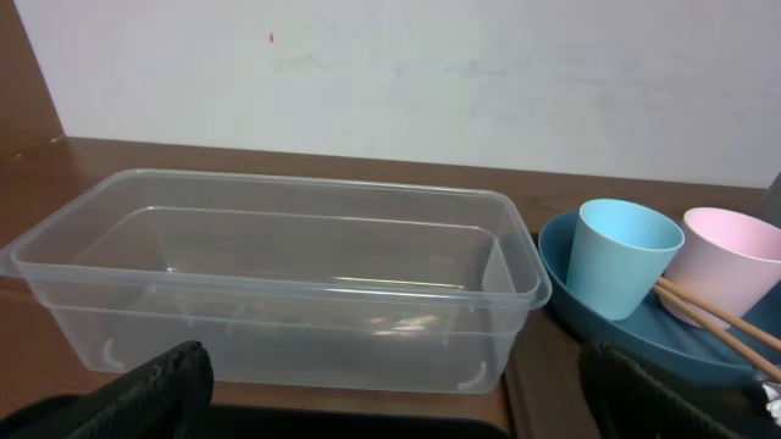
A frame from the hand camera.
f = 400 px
Q1. What direction should the gripper shift laterally to get farther from the blue cup at 622,249?
A1. Left.

Q2. Tell me if the blue plate at 720,370 is on the left or right side of the fingertips as seen in the image.
A2. Right.

Q3. relative to the blue cup at 622,249, is the blue plate at 720,370 down or up in the photo
A3. Down.

Q4. In the direction the gripper is pointing, would moving 400 mm take the fingertips beyond the blue cup at 622,249? Reply YES or NO.
A4. YES.

